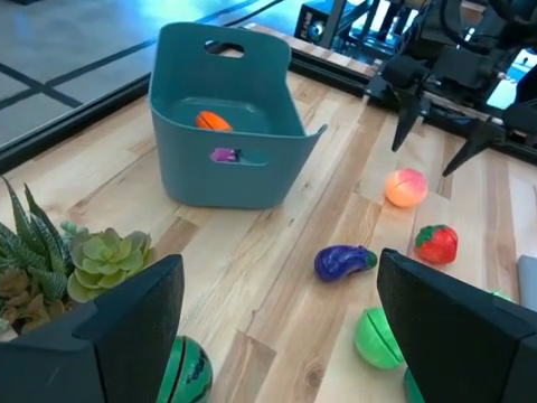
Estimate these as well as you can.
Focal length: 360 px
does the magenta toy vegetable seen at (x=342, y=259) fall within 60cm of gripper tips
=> Yes.
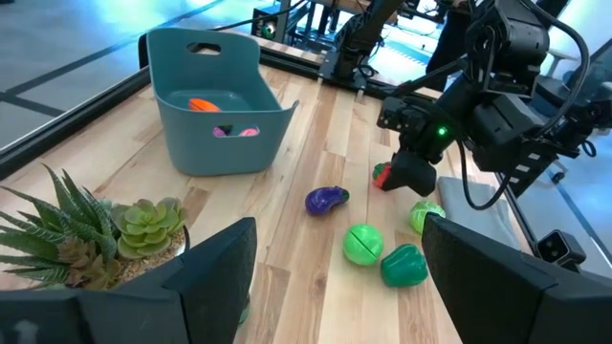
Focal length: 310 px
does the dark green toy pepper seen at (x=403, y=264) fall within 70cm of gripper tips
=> Yes.
